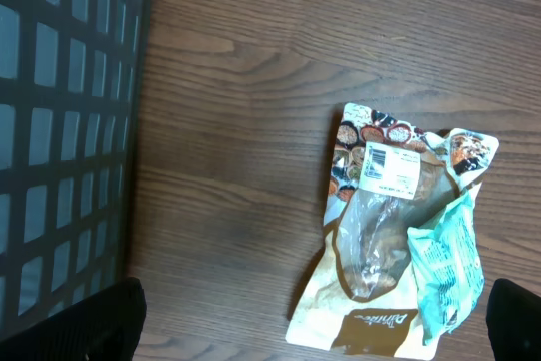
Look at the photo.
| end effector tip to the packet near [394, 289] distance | 221 millimeters |
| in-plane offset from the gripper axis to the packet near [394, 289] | right by 74 millimeters, down by 144 millimeters |
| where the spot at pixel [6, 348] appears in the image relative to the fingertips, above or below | below |
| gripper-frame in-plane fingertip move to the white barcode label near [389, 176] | right by 65 millimeters, down by 45 millimeters |
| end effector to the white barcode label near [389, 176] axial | 178 millimeters |
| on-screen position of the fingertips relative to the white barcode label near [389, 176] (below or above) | below |
